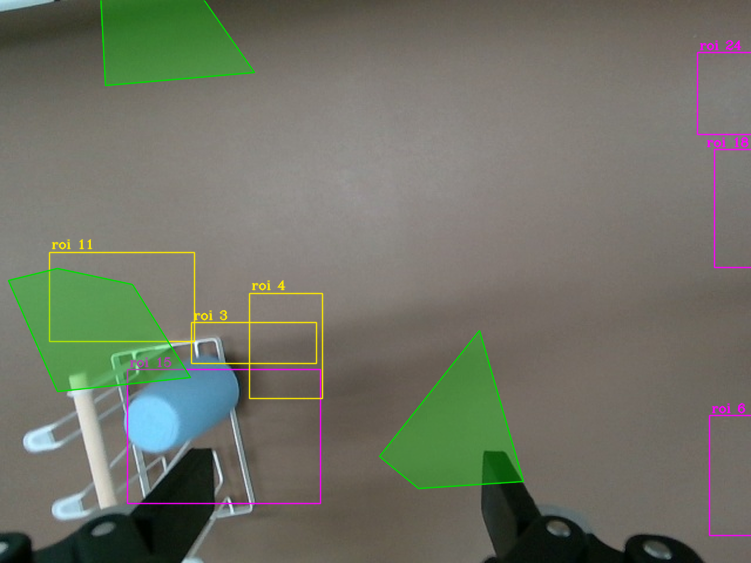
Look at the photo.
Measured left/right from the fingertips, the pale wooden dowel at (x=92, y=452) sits 251 millimeters left.
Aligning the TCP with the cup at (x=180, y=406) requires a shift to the left.
